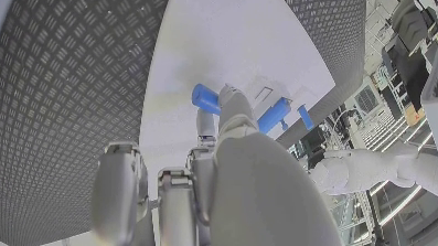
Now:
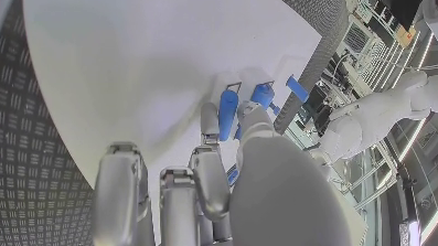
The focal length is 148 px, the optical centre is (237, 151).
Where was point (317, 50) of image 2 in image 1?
[328, 94]
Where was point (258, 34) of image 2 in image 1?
[293, 63]
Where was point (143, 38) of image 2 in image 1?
[237, 28]
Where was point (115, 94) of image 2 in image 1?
[204, 49]
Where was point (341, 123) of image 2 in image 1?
[332, 161]
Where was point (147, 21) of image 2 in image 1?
[243, 20]
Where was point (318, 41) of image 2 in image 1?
[331, 87]
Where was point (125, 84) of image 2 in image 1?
[213, 47]
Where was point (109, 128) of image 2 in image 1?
[187, 69]
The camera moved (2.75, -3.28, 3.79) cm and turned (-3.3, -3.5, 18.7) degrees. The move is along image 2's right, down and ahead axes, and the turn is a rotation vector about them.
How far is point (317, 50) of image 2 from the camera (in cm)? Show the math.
Match in image 1: (328, 94)
Lens distortion: too large to triangulate
Depth: about 28.0 cm
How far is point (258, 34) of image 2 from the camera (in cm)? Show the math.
Match in image 1: (293, 63)
Lens distortion: too large to triangulate
Depth: about 11.9 cm
